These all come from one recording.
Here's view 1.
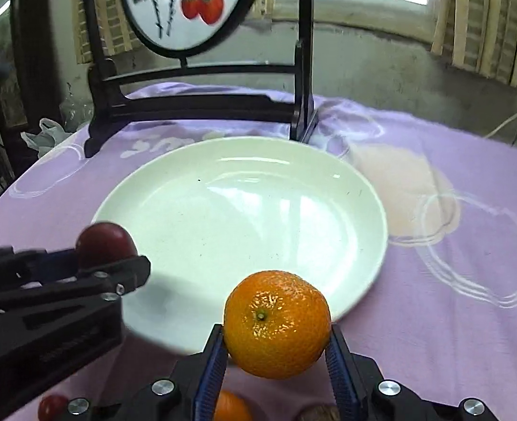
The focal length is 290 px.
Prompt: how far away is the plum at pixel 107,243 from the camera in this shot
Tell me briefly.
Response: Roughly 0.158 m from the viewpoint.

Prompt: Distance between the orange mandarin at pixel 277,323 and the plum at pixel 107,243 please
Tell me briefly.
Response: That's roughly 0.118 m.

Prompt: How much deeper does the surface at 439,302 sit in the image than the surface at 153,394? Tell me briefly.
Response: I'd say 0.125 m.

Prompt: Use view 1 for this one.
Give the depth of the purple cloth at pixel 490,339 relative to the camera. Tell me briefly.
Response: Close to 0.154 m.

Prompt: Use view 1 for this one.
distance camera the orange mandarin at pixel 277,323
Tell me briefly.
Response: Roughly 0.093 m from the viewpoint.

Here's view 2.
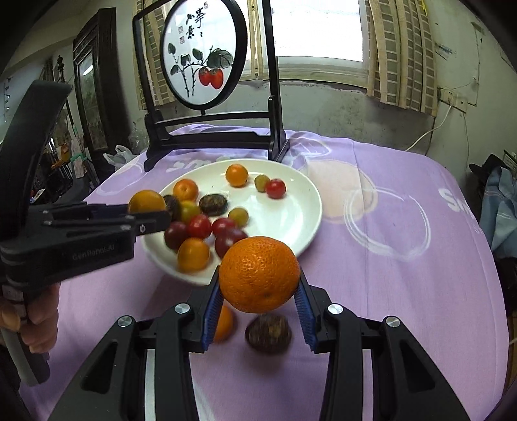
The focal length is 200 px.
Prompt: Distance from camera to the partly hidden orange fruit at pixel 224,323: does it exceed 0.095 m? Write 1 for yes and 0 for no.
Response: 1

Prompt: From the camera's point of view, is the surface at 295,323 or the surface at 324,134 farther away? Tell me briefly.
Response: My answer is the surface at 324,134.

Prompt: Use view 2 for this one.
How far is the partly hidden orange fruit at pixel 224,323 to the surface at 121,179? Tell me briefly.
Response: Close to 0.469 m.

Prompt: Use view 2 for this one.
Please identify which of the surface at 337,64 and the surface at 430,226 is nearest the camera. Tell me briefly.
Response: The closer one is the surface at 430,226.

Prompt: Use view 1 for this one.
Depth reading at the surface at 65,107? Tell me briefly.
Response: The depth is 1.223 m.

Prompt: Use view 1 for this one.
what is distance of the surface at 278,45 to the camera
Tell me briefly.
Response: The depth is 0.885 m.

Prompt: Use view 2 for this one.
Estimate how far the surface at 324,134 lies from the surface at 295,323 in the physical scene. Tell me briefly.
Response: Just about 0.968 m.

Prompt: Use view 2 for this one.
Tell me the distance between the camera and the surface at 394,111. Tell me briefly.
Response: Looks like 0.678 m.

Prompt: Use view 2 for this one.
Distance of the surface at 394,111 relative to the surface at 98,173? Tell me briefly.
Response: My estimate is 2.292 m.

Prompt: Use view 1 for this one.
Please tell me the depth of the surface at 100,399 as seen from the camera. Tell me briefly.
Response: Roughly 0.148 m from the viewpoint.

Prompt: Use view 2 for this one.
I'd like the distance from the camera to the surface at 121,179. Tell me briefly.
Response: Estimated at 0.425 m.

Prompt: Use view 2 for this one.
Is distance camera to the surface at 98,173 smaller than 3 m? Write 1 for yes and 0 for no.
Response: 1

